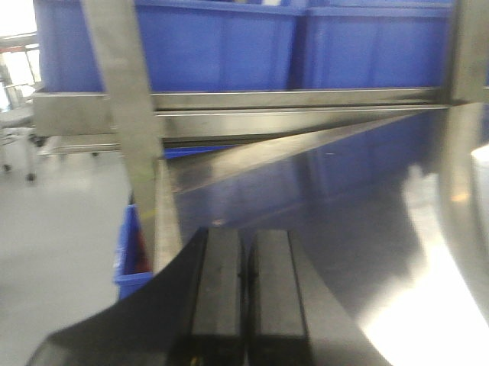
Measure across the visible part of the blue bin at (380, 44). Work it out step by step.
Physical size ≈ 29.8 cm
Opposite edges: (295, 44), (446, 44)
Apparent size = 446 - 295 = 151 px
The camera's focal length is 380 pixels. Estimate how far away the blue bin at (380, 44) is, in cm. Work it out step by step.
Distance from the camera = focal length · physical size / apparent size = 380 · 29.8 / 151 = 75.0 cm
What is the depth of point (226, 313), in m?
0.077
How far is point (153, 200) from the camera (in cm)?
63.6
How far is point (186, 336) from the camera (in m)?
0.070
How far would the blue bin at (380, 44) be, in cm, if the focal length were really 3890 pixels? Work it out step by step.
Distance from the camera = focal length · physical size / apparent size = 3890 · 29.8 / 151 = 767.7 cm
